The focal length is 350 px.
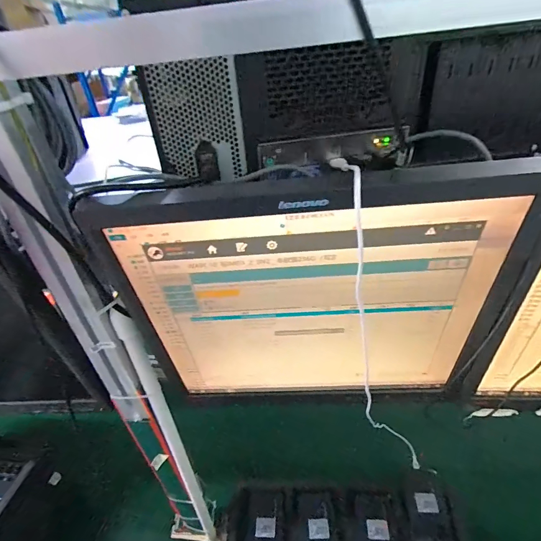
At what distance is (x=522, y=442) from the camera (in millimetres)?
670

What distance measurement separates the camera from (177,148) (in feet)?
1.169

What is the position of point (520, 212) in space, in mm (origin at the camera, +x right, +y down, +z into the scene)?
(194, -43, 276)

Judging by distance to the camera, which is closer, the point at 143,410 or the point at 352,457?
the point at 143,410

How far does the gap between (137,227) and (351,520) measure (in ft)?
2.400

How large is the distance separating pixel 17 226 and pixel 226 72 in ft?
0.774

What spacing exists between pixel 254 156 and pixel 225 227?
0.114 m

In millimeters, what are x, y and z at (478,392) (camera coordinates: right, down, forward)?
(263, 155, 426)

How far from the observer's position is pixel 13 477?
0.667 meters

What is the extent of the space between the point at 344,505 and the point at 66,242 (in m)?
0.742

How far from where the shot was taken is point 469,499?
66.6 cm

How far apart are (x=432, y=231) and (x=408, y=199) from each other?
0.108 ft

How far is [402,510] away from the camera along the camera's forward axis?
26.80 inches

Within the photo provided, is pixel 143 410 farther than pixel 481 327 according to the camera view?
Yes

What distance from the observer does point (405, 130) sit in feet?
1.223

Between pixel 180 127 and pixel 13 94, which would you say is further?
pixel 180 127

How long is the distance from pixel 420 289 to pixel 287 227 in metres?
0.146

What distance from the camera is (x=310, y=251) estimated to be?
0.307 m

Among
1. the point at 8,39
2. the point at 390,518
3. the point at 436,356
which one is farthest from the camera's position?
the point at 390,518

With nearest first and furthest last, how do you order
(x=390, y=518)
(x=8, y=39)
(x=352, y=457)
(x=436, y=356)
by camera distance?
(x=8, y=39), (x=436, y=356), (x=390, y=518), (x=352, y=457)

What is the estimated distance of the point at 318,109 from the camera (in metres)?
0.358

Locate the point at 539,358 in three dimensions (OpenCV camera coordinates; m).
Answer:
(0.297, 0.099, 0.376)

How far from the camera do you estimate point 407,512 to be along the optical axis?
26.63 inches
